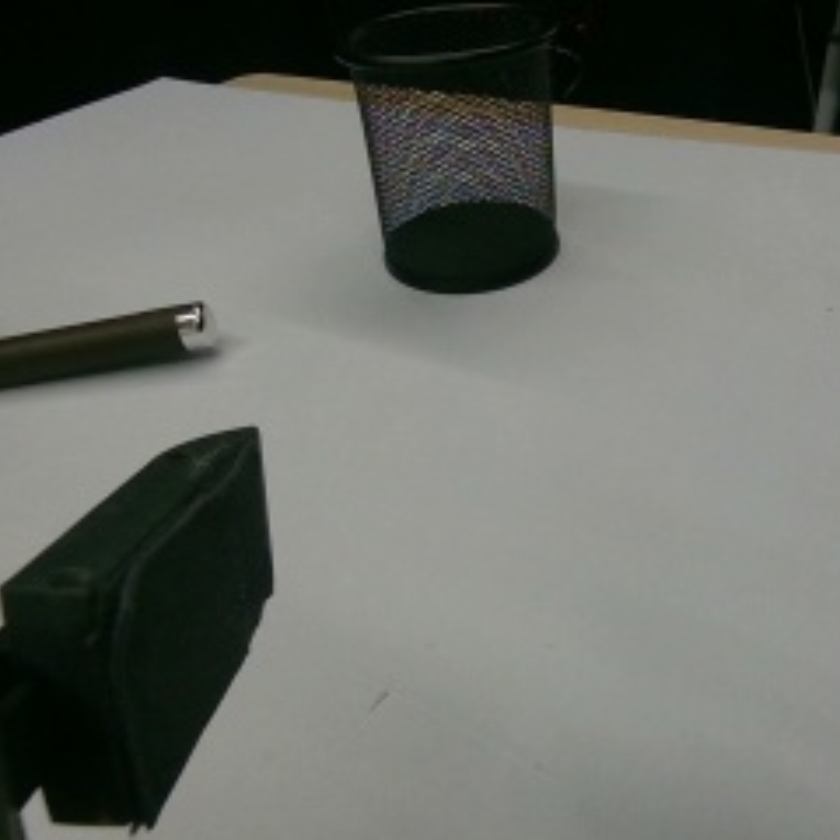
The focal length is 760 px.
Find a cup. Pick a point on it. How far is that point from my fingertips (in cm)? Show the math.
Where the fingertips would meet: at (569, 463), depth ≈ 11.2 cm
Cup: at (446, 61), depth ≈ 26.8 cm
Ahead = object depth - fingertip depth = 26.8 - 11.2 = 15.6 cm
Right of the fingertips ≈ -3.1 cm
Down from the fingertips ≈ -13.3 cm
Distance = √(ahead² + right² + down²) = √(15.6² + (-3.1)² + (-13.3)²) = 20.7 cm
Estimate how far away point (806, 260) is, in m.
0.335
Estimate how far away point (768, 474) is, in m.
0.237
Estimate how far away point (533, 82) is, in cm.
29.4
